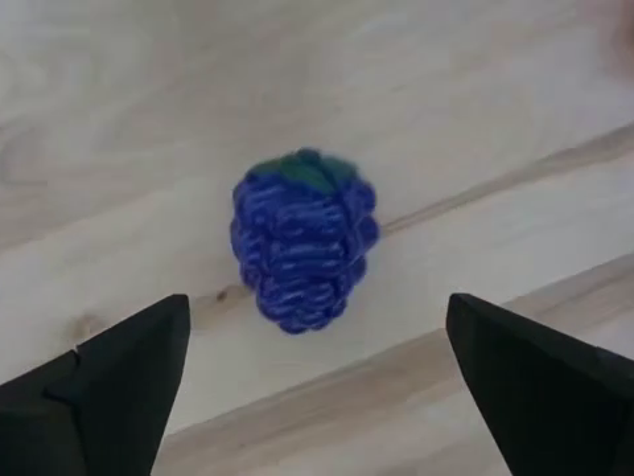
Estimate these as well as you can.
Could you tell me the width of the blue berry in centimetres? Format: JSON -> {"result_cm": 4.5}
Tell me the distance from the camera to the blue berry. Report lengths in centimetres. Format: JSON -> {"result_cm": 12.5}
